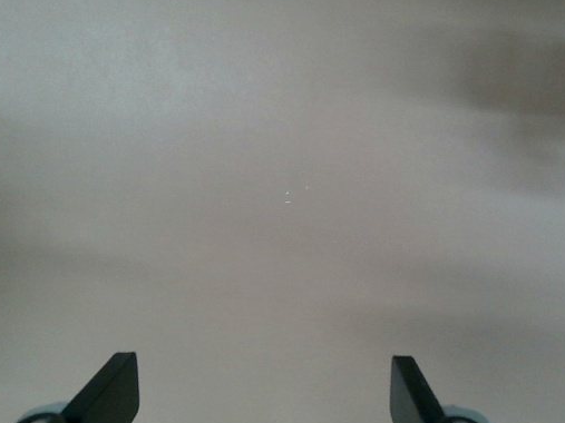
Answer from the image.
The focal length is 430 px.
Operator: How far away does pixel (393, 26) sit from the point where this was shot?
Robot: Estimated at 543 mm.
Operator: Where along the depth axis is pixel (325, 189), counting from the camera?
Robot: Somewhere near 580 mm.
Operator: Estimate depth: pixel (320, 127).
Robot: Depth: 569 mm.
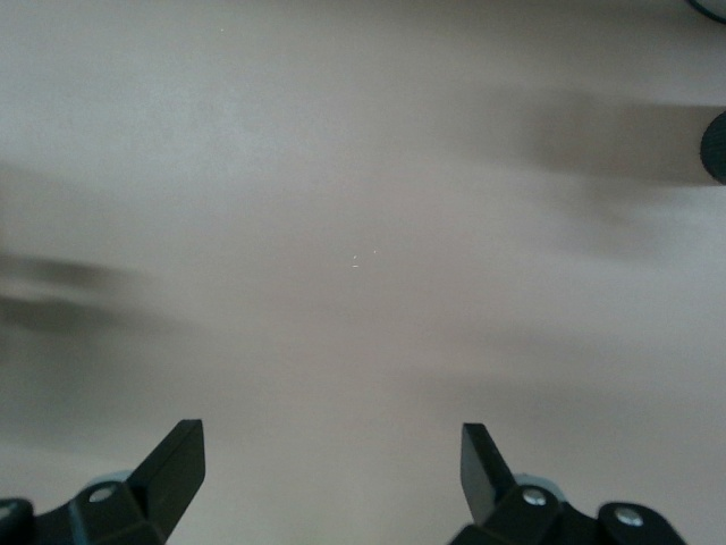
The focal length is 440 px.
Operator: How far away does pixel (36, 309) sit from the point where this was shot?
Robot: Estimated at 614 mm.
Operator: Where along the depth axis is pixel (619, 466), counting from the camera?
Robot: Somewhere near 612 mm.
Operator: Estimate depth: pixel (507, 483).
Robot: Depth: 115 mm.
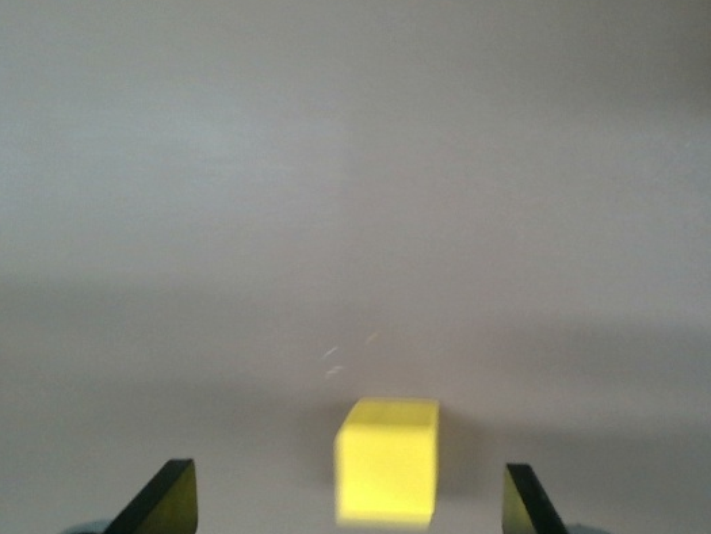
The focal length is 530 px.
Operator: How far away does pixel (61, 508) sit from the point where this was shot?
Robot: Estimated at 368 mm.
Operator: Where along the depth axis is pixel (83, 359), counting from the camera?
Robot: Somewhere near 355 mm.
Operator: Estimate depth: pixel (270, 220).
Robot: Depth: 323 mm.
